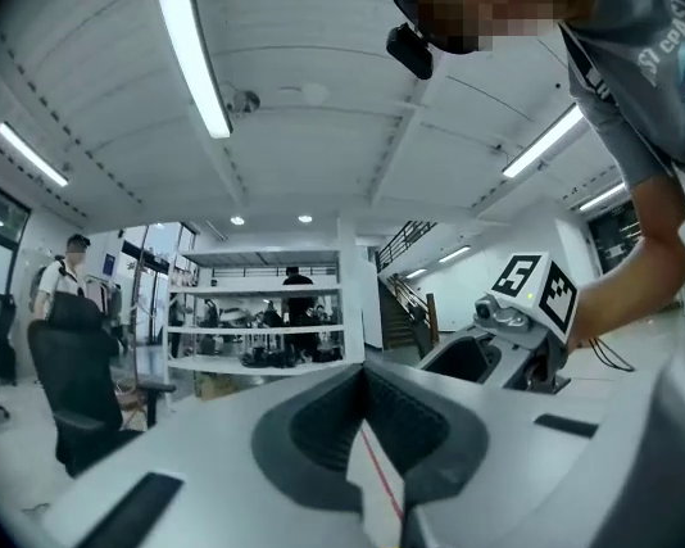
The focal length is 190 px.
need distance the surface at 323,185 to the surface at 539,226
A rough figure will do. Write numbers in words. Fifteen feet.
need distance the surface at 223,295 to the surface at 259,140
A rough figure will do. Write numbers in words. Six feet.
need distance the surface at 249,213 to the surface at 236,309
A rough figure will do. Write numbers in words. Five feet.
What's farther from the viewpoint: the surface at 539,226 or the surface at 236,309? The surface at 539,226.
